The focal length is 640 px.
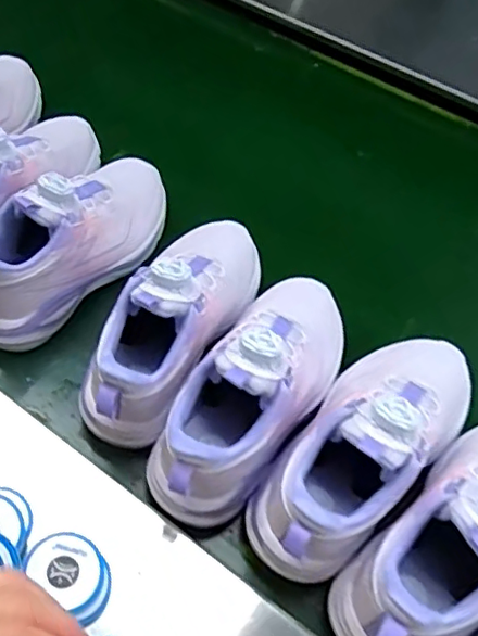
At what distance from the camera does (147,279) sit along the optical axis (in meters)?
0.453

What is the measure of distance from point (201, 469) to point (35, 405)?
6.64 inches

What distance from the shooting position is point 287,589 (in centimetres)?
44.0

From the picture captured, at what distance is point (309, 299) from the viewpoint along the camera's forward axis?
530 mm

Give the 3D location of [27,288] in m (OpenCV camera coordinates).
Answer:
(-0.163, -0.023, 0.477)

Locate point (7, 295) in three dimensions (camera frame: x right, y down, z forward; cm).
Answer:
(-17.8, -1.7, 47.2)

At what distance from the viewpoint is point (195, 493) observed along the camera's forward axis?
0.427 meters

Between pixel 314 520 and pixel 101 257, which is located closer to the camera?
pixel 314 520

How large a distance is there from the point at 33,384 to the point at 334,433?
0.242m

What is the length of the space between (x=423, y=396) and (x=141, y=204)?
0.285 metres

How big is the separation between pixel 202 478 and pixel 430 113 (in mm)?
517

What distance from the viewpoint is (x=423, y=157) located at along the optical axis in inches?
28.00

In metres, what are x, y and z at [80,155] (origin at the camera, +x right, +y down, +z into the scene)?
(-0.151, -0.153, 0.595)

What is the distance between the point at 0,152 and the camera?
1.639 feet

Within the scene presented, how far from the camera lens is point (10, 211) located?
1.635ft

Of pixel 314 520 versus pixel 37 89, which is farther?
pixel 37 89

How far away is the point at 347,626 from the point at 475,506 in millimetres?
111

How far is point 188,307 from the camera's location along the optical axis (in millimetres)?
450

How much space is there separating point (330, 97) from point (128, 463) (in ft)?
1.621

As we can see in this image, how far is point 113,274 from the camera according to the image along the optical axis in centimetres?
55.8

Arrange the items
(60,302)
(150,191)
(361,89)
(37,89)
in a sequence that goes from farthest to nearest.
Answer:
(361,89)
(37,89)
(150,191)
(60,302)

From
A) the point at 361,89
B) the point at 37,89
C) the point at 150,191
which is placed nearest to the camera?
the point at 150,191

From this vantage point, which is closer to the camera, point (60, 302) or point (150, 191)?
point (60, 302)
